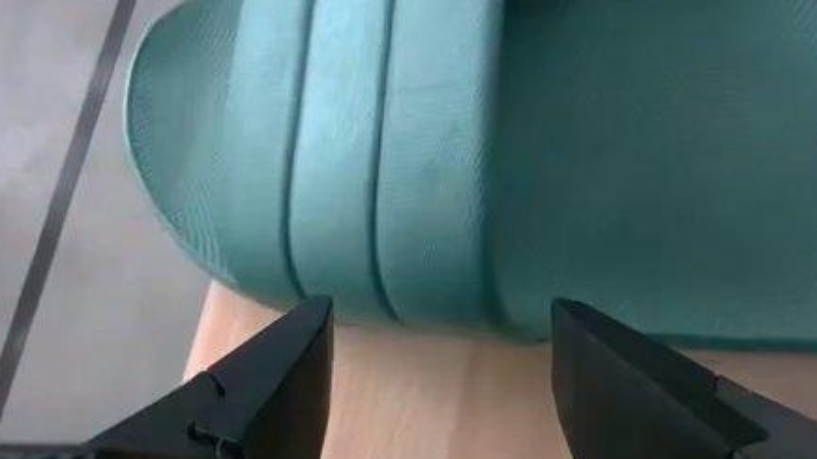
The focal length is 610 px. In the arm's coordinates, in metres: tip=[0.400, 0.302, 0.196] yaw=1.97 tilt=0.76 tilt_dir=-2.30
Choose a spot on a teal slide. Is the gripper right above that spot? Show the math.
Teal slide: pixel (476, 122)
Spot straight below the gripper: (481, 342)
Error right in the picture ≈ 0.008 m
Error up in the picture ≈ 0.037 m
Picture right, in the arm's axes = (cos(yaw), sin(yaw)) = (cos(1.97), sin(1.97)) = (-0.389, 0.921)
Picture up, in the arm's axes = (-sin(yaw), cos(yaw)) = (-0.921, -0.389)
Move = error right · picture right + error up · picture up = 0.008 · (-0.389, 0.921) + 0.037 · (-0.921, -0.389) = (-0.037, -0.007) m
New position = tip + move = (0.400, 0.302) + (-0.037, -0.007) = (0.363, 0.295) m
Distance to move = √((-0.037)² + (-0.007)²) = 0.038 m
Lined up (within 0.02 m)? 0.038 ≥ 0.02, so no
